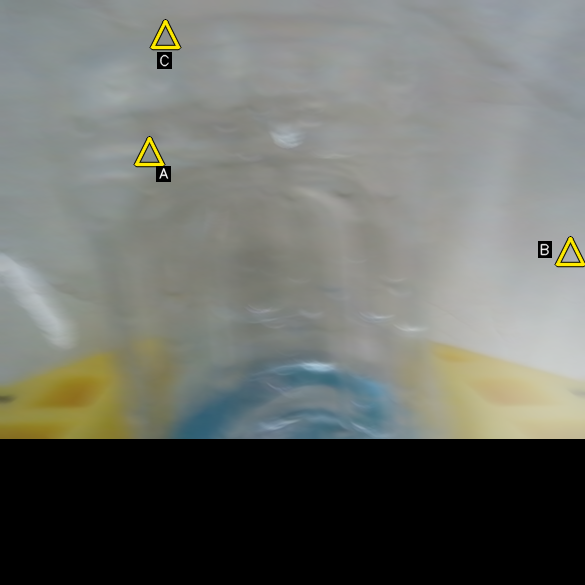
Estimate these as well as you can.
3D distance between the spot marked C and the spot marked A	0.03 meters.
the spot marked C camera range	0.09 meters.
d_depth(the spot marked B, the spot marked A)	0.05 meters.
